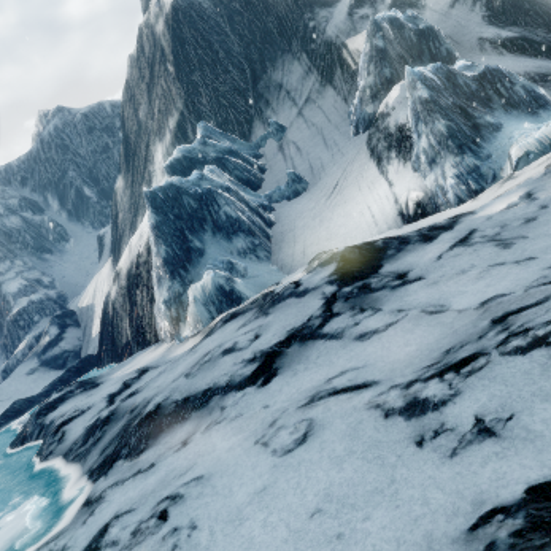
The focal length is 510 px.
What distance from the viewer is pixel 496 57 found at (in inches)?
1172

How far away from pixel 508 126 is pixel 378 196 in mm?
5864

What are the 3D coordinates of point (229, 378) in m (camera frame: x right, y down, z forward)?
(-1.05, 2.36, 11.25)

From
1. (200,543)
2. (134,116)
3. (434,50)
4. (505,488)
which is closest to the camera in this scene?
(505,488)

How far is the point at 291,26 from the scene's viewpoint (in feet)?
143

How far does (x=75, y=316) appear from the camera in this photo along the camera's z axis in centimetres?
4682

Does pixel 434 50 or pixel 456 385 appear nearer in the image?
pixel 456 385

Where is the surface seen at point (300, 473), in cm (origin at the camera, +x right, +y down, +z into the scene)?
(31, 248, 608)

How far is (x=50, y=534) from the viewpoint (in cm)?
973

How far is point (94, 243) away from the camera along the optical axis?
6548 centimetres

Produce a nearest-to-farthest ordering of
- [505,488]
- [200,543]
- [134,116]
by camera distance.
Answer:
[505,488] → [200,543] → [134,116]

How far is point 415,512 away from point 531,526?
45.9 inches

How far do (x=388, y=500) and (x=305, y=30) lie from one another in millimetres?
42907

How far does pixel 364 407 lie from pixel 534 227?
7.52 meters

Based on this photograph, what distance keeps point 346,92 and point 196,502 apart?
33.4 m

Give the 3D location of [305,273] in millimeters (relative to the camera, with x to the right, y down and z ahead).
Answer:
(965, 25, 16584)

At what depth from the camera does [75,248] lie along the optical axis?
2577 inches

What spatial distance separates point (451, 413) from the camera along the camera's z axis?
17.7ft

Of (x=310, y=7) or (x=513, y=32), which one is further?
(x=310, y=7)

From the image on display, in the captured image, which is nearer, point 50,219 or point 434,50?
point 434,50

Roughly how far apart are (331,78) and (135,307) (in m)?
21.8

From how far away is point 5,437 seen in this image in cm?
2640

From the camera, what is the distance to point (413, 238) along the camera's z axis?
14.9m
